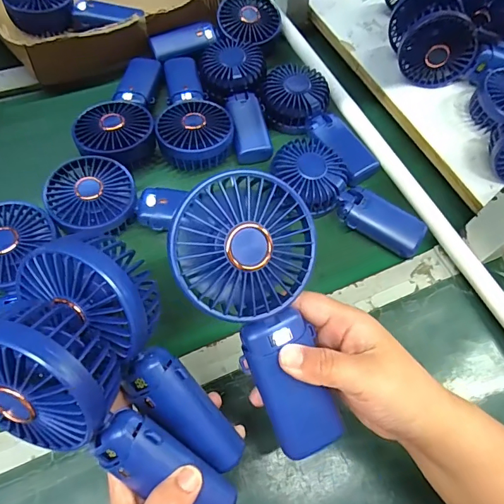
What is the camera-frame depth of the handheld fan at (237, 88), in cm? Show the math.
Edges: (230, 39), (241, 164)
Actual span parallel to the image plane ≈ 15.8 cm
Span in pixels = √((241 - 230)² + (164 - 39)²) = 125 px
Focal length ≈ 410 px
Distance = focal length × actual span / span in pixels = 410 × 15.8 / 125 = 51.8 cm
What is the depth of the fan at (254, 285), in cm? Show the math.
Edges: (188, 192), (341, 434)
Actual span parallel to the image plane ≈ 17.9 cm
Span in pixels = √((341 - 188)² + (434 - 192)²) = 286 px
Distance = focal length × actual span / span in pixels = 410 × 17.9 / 286 = 25.7 cm
